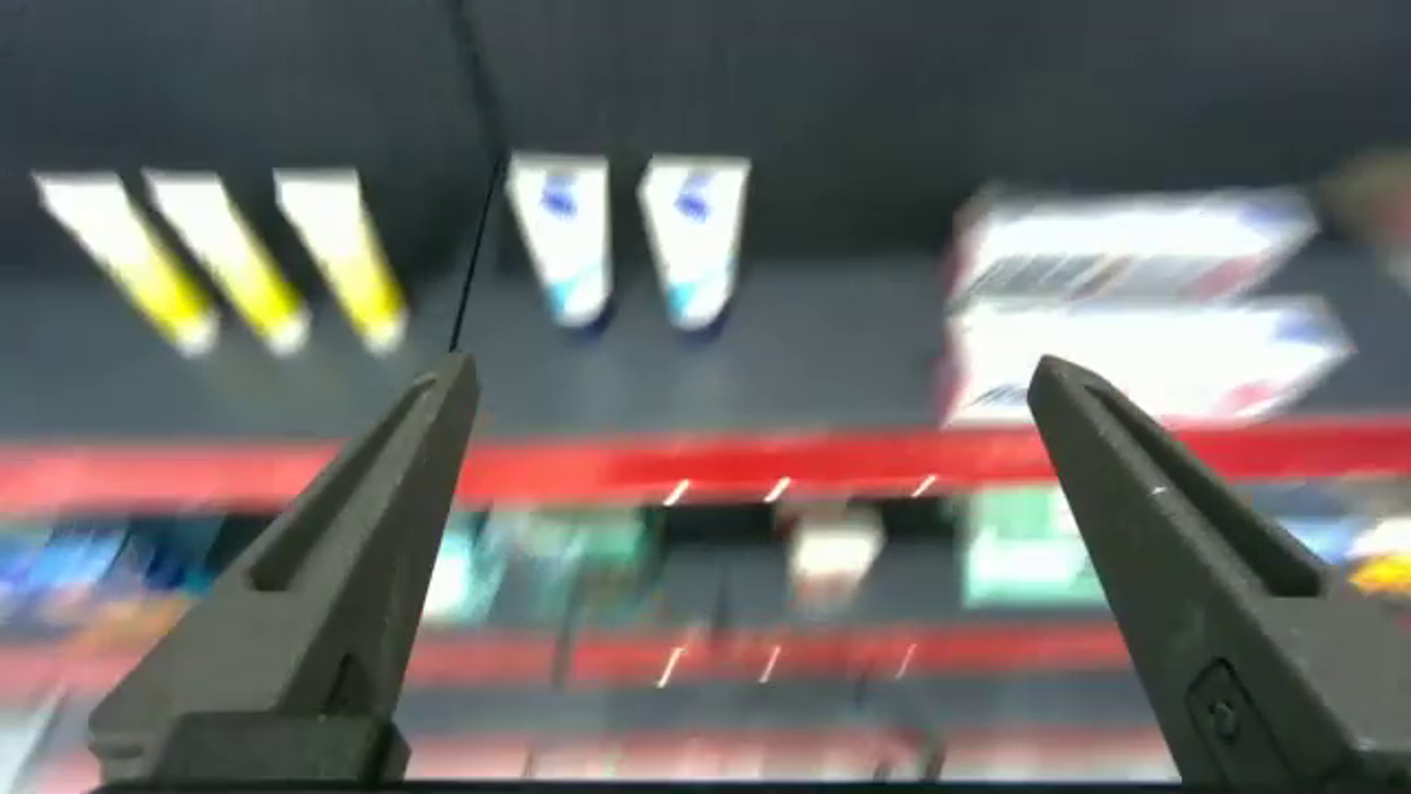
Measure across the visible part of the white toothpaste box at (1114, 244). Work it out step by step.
Real span ≈ 24.3 cm
Edges: (955, 246), (1303, 242)
Apparent span = √((1303 − 955)² + (246 − 242)²) = 348 px
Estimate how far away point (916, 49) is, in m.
0.553
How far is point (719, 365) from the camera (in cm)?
45.5
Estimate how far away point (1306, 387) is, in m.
0.430
